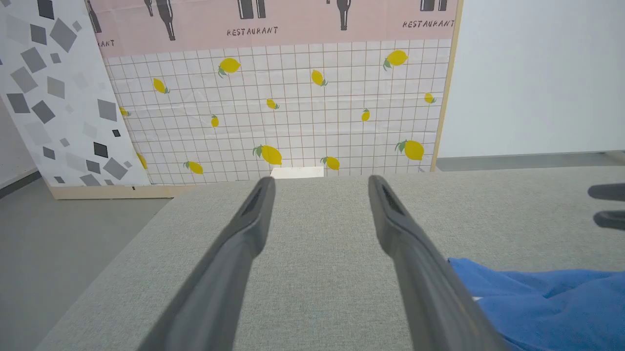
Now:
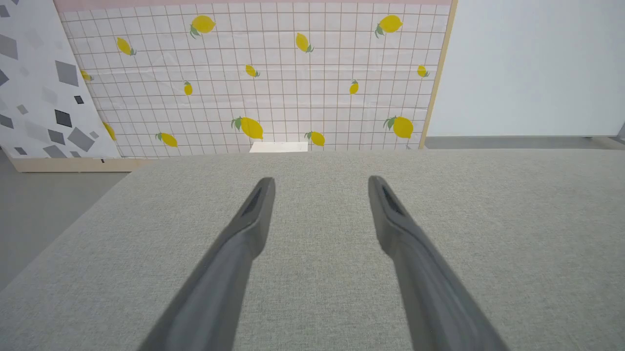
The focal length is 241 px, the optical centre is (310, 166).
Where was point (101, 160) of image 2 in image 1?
[132, 187]
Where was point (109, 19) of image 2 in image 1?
[147, 63]
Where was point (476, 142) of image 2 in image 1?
[488, 161]
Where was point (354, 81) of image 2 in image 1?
[366, 109]
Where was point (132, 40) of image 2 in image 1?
[166, 80]
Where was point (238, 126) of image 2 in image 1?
[259, 154]
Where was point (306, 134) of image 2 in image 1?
[322, 159]
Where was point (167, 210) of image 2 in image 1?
[213, 231]
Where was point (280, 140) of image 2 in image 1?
[297, 165]
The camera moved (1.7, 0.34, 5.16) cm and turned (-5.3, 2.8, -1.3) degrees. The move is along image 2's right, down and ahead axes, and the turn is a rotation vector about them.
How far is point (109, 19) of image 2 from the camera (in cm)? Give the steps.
Same point in image 1: (147, 63)
Lens distortion: too large to triangulate
Depth: about 67.6 cm
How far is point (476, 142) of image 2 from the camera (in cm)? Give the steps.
Same point in image 1: (488, 161)
Lens distortion: small
Without the rotation = (488, 161) rotated by (5.3, -2.8, 1.3) degrees = (472, 143)
Shift in x = 472 - 476 = -4 px, too small to triangulate
Depth: about 105.3 cm
